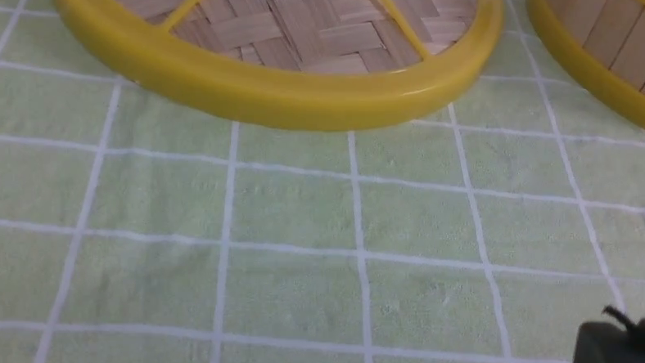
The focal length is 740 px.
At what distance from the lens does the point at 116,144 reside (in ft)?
0.88

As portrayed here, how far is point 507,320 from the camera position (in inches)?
9.80

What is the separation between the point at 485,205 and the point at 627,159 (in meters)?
0.08

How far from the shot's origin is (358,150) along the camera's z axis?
0.29 metres

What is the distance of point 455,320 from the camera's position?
244 millimetres

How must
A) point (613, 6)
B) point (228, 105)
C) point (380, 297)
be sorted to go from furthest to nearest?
point (613, 6) → point (228, 105) → point (380, 297)

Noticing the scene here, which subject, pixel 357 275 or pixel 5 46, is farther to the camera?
pixel 5 46

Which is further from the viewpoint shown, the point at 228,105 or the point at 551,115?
the point at 551,115

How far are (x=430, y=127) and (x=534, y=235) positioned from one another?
0.07 meters

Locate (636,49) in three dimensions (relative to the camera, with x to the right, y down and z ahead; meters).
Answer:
(0.142, -0.060, 0.333)

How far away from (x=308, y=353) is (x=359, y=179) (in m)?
0.08

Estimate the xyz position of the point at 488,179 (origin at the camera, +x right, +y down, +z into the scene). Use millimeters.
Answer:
(67, -1, 298)

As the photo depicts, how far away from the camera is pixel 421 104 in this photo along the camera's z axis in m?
0.31

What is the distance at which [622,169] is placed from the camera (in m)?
0.32

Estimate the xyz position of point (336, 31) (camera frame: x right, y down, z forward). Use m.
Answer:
(0.006, -0.062, 0.307)

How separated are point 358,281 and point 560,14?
0.647 ft

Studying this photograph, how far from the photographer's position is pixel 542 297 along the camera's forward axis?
0.850 ft

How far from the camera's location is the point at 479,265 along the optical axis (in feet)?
0.87

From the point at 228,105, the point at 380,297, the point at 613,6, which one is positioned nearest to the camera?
the point at 380,297

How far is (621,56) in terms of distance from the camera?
0.34 meters

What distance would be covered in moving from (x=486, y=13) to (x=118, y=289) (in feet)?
0.74

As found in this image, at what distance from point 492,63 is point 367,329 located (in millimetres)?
175

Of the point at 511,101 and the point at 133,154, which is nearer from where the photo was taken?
the point at 133,154
